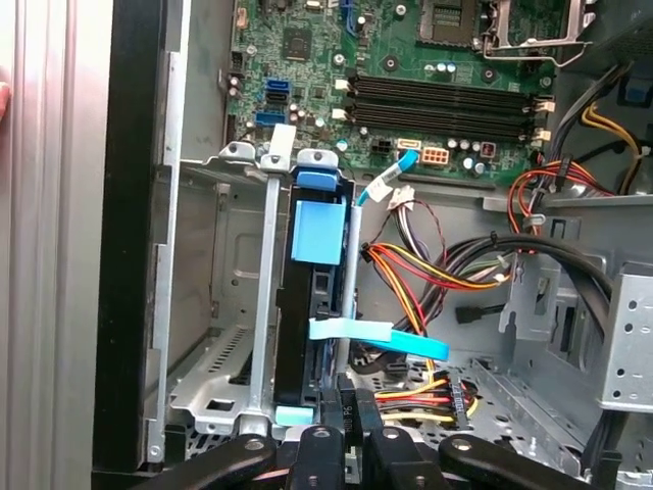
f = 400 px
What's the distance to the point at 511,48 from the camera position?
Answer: Depth: 11.5 inches.
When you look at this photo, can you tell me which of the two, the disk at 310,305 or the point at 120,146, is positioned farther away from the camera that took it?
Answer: The disk at 310,305 lies farther out.
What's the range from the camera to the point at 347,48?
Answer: Approximately 11.9 inches.
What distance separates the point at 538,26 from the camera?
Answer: Looks like 11.8 inches.
